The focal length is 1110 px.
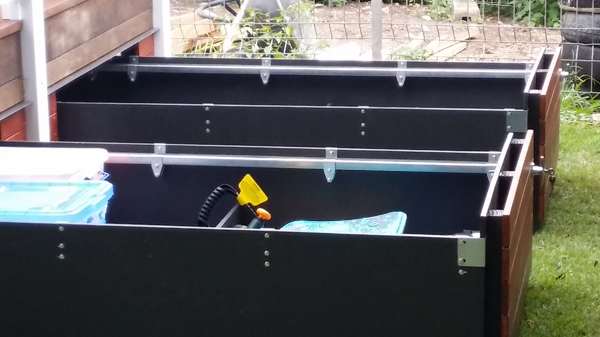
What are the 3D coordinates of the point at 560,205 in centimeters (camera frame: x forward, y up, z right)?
(549, -18, 129)

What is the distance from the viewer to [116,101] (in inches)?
222

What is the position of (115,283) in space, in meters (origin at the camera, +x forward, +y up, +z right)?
(3.45, -0.36, -0.58)

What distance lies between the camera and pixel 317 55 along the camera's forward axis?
8029 mm

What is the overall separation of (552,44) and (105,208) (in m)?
5.77

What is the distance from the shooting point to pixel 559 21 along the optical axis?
9353 millimetres

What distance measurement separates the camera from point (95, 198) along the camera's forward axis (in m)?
3.72

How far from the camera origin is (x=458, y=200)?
4.08m

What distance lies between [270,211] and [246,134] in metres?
0.69

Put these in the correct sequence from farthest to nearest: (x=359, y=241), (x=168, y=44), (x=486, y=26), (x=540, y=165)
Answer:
(x=486, y=26) → (x=168, y=44) → (x=540, y=165) → (x=359, y=241)

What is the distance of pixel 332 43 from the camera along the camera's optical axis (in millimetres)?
8852

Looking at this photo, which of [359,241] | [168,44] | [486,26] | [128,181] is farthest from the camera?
[486,26]

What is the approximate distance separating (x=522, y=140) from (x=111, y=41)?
242 centimetres

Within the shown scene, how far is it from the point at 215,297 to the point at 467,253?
79 centimetres

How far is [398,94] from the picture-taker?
214 inches

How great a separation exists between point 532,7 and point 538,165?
15.3 ft

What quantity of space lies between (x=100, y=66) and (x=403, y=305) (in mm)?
2735

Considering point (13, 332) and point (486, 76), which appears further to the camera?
point (486, 76)

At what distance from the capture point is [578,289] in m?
4.37

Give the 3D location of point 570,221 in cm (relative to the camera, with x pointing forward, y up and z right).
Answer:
(524, -25, 128)

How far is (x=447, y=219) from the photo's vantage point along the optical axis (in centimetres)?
413

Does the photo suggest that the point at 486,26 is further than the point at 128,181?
Yes

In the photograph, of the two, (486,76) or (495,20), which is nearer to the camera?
(486,76)
